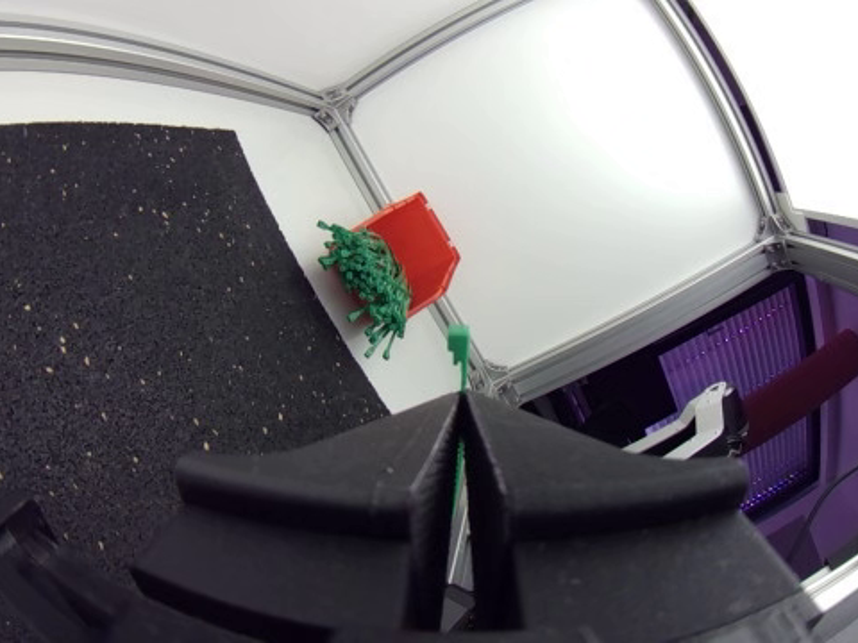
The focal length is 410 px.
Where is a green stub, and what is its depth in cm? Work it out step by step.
Location: (360, 256)
Edges: (341, 227), (395, 336)
Size in the image = sqrt((395 - 341)^2 + (336 - 227)^2) = 122 px
Actual size ≈ 14.4 cm
Depth = focal length * actual size / size in the image = 410 * 14.4 / 122 = 48.4 cm
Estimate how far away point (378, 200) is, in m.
0.807
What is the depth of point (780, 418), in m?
1.827
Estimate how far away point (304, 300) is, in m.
0.453
